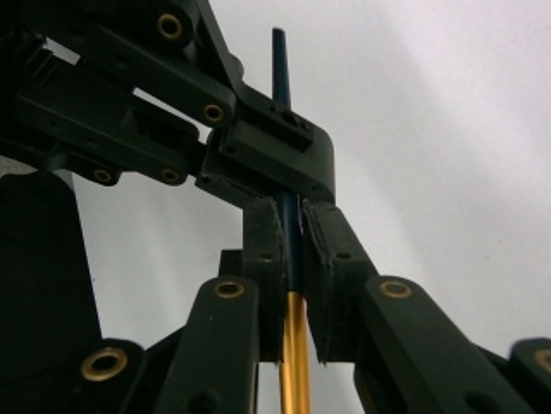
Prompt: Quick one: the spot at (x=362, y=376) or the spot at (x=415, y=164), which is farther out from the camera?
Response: The spot at (x=415, y=164).

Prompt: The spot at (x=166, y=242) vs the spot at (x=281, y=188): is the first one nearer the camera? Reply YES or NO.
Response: NO.

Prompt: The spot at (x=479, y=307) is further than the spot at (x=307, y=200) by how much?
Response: Around 63 millimeters.

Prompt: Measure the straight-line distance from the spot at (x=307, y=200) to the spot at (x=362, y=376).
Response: Around 48 millimeters.

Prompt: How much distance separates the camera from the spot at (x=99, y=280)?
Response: Around 208 millimeters.

